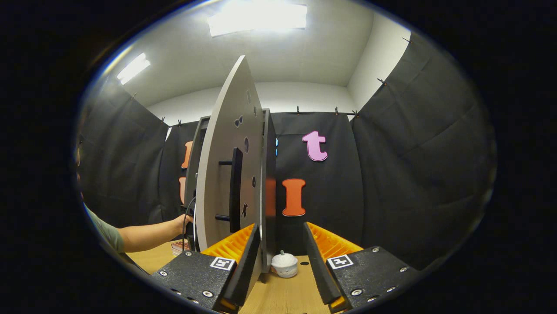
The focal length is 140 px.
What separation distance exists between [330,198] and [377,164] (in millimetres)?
373

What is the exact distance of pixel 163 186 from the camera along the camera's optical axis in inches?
30.89

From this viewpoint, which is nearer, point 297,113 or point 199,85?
point 297,113

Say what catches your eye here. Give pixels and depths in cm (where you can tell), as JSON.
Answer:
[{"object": "wooden tabletop", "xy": [283, 296]}, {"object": "small white lidded pot", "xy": [284, 264], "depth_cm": 31.1}]

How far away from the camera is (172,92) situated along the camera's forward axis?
1.548m

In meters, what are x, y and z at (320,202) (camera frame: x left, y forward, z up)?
(-0.236, 0.745, -0.274)

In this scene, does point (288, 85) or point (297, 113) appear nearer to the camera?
point (297, 113)

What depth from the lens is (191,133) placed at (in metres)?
0.947

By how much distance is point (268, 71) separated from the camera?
172.6cm

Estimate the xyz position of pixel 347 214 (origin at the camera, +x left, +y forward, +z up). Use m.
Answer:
(-0.404, 0.698, -0.363)

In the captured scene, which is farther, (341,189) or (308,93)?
(308,93)

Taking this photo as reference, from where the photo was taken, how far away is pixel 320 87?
186.8 centimetres

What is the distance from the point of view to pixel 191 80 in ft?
5.022

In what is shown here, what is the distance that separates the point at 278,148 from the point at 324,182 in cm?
37.3

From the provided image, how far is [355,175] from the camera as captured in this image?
0.773 metres

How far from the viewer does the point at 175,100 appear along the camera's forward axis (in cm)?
165.6

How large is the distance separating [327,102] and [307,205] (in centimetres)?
163.8

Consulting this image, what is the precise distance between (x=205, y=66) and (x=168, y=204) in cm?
203.8
